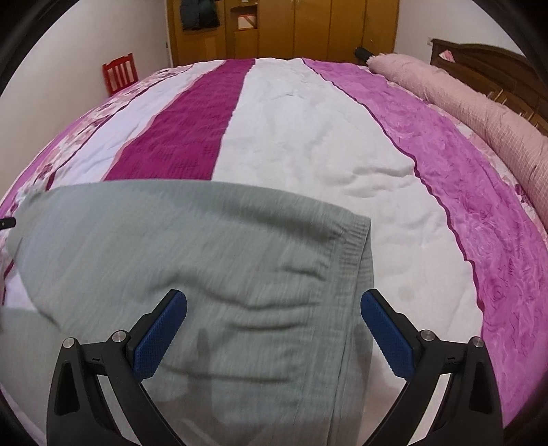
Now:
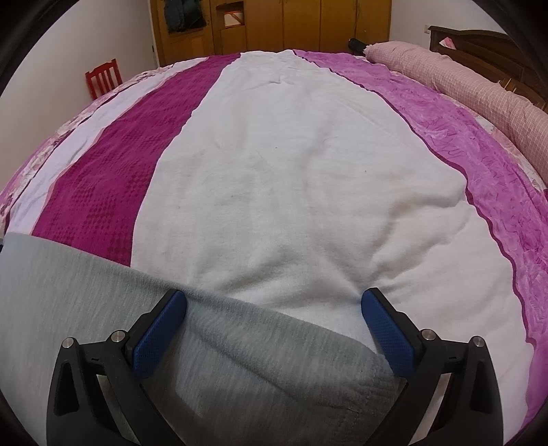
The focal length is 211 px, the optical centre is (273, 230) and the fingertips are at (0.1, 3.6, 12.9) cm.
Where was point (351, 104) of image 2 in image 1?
[344, 115]
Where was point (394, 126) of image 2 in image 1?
[371, 130]
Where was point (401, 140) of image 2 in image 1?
[374, 139]
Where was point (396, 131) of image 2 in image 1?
[372, 134]
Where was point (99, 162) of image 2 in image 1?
[164, 138]
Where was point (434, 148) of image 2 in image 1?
[398, 144]
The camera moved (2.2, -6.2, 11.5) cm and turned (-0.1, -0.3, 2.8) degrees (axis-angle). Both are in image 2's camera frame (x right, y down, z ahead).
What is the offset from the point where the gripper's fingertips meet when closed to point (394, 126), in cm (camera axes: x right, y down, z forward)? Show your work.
Same point in image 1: (371, 130)
Lens distortion: too large to triangulate
Estimated depth ≈ 19.8 cm
Right of the camera ≈ 14.4 cm
Down from the camera ≈ -12.4 cm
Offset = (right, down, depth) − fingertips = (14.4, -12.4, 19.8) − (0.1, 3.6, 12.9) = (14.3, -16.0, 6.9) cm
Between the fingers? no
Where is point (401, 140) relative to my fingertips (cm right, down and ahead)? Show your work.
Same point in image 1: (374, 139)
Lens distortion: too large to triangulate
Estimated depth ≈ 17.8 cm
Right of the camera ≈ 13.5 cm
Down from the camera ≈ -9.5 cm
Offset = (right, down, depth) − fingertips = (13.5, -9.5, 17.8) − (0.1, 3.6, 12.9) = (13.4, -13.1, 4.9) cm
Between the fingers? no
